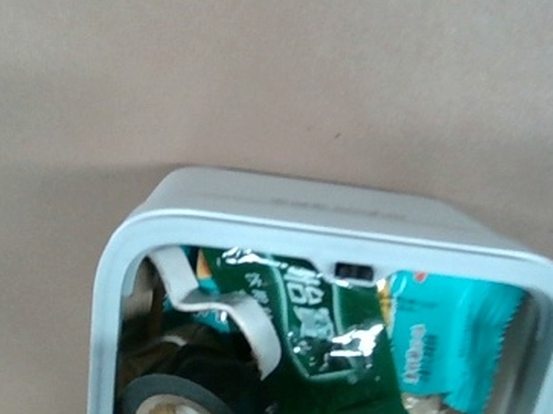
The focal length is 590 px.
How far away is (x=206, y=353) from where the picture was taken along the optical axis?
0.179m

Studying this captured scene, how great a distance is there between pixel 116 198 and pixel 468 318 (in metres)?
0.174

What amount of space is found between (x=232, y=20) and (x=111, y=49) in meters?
0.055

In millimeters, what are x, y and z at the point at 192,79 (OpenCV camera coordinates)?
(-38, -57, 271)

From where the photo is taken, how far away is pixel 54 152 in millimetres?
275

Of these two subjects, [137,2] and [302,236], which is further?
[137,2]

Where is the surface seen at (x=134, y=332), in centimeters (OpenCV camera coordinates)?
(-4.4, 3.9, 18.1)

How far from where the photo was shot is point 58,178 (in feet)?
0.912

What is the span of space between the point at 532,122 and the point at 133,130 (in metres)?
0.187

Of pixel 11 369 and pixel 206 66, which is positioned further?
pixel 11 369

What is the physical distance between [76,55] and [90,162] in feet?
0.155

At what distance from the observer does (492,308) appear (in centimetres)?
17.8

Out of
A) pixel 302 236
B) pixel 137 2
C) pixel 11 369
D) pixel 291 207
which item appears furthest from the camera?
pixel 11 369

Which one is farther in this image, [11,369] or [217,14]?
[11,369]

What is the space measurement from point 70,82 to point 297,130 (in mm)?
104

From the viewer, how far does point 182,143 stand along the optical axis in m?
0.277

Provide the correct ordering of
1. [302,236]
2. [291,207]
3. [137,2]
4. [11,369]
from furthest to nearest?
[11,369] → [137,2] → [291,207] → [302,236]

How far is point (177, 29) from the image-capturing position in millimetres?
266

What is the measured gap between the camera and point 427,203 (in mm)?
268

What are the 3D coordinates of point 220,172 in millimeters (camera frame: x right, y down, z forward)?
(-24, -15, 259)

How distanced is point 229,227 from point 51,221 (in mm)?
153

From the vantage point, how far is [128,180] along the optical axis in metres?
0.280

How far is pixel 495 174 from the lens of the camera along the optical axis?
287 mm
